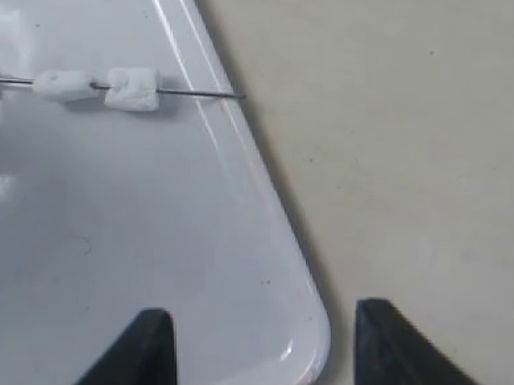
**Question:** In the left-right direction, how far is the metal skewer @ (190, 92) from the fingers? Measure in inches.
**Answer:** left 1.3 inches

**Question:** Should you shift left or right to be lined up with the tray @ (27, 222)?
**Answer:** left

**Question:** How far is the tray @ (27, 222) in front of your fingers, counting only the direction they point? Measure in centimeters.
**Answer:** about 19.9 centimeters

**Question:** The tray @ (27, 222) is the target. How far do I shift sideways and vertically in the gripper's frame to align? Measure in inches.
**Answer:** left 4.5 inches; down 2.4 inches

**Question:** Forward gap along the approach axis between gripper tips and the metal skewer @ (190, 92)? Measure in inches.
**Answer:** about 8.6 inches

